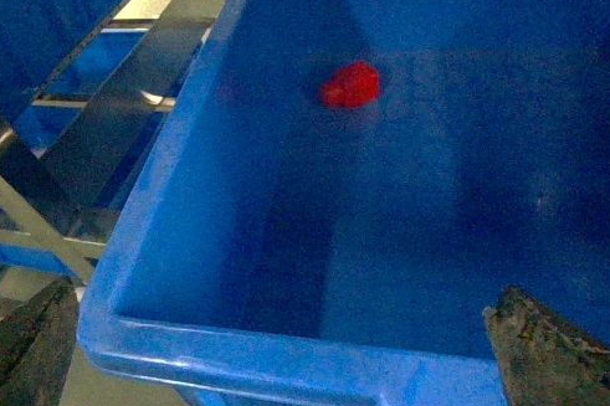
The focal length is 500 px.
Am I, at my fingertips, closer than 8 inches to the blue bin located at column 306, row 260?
no
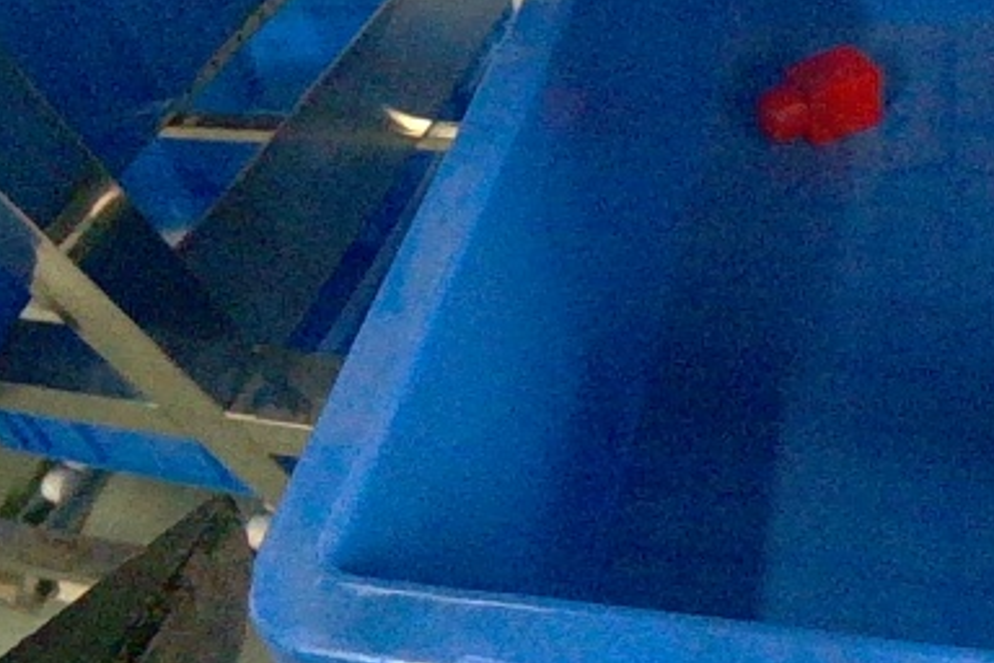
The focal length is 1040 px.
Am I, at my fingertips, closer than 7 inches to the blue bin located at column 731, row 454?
no
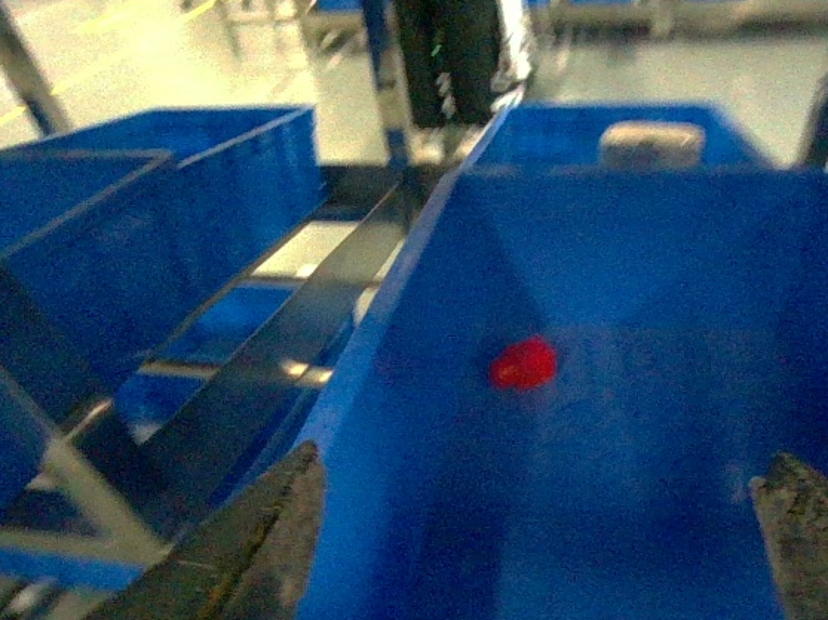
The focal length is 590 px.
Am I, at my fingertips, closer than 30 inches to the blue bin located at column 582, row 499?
yes
